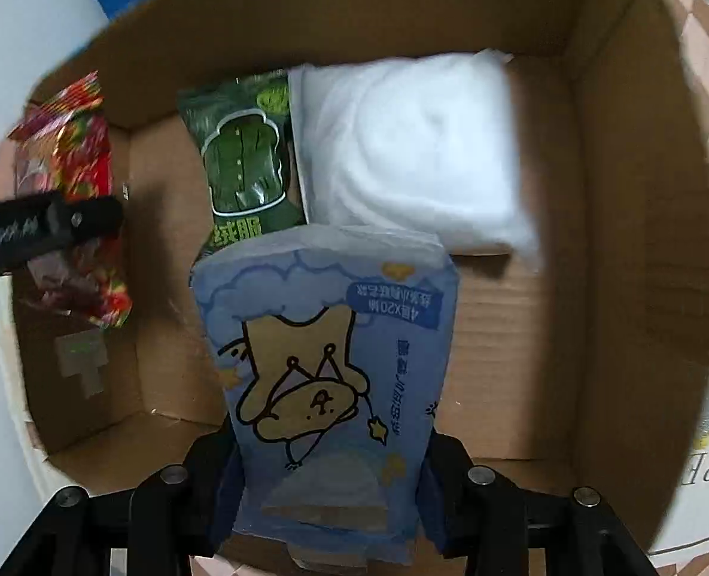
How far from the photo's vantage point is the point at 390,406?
8.4 cm

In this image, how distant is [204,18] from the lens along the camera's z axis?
137 mm

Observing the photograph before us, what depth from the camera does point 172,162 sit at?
240mm

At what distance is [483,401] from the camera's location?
203mm

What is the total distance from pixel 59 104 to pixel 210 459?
161mm

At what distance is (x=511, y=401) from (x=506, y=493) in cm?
14.6

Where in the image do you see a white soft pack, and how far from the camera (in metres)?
[413, 155], 0.146 metres

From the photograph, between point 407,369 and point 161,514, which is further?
point 407,369

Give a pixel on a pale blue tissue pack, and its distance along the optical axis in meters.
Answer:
(329,370), 0.082 meters

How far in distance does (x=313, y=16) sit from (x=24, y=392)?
279 millimetres

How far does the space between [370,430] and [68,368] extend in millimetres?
233

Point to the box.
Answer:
(629, 143)

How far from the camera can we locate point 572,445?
184mm

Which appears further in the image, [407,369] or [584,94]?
[584,94]

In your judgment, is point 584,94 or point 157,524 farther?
point 584,94

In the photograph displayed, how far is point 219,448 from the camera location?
8.5cm

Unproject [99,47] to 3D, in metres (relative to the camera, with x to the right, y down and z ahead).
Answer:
(-0.135, -0.136, 0.133)

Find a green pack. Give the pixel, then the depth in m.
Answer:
(249,167), 0.179 m

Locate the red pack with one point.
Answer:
(81, 167)

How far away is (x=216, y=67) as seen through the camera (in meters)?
0.185

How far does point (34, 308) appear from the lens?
0.175 m

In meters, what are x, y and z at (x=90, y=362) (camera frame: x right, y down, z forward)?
(-0.194, 0.052, 0.216)
